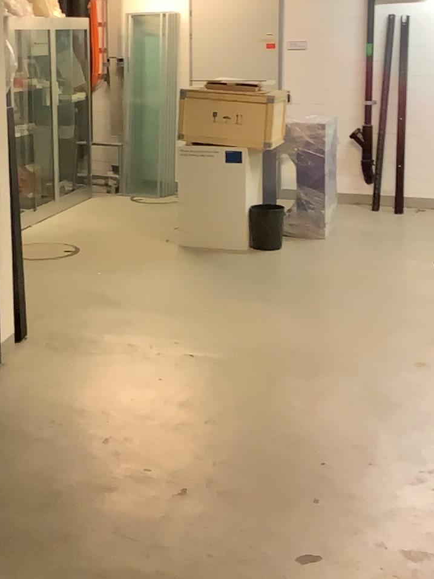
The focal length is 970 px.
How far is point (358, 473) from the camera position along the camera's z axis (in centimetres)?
418

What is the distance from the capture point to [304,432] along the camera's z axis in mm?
4594

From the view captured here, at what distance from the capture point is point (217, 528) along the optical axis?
3771 mm

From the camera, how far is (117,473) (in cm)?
419

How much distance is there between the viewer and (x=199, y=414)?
15.8 feet
